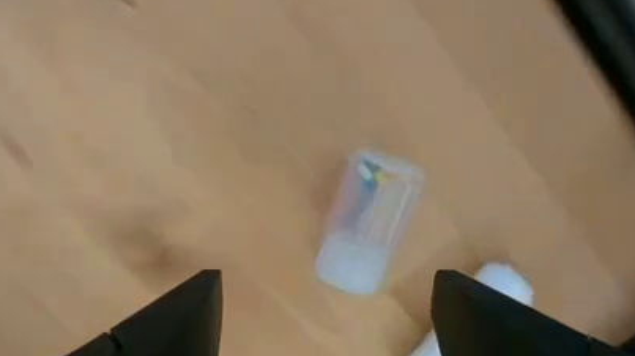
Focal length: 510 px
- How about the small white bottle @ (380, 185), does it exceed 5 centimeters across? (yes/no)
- No.
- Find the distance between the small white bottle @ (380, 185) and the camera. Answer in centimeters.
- ~24.8 centimeters.
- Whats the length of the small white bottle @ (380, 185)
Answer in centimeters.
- ~6.8 centimeters.
